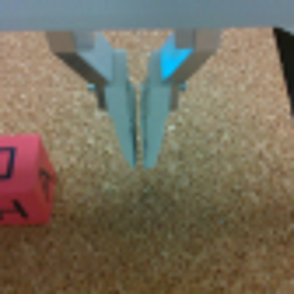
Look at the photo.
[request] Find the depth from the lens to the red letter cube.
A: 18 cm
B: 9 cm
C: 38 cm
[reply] A
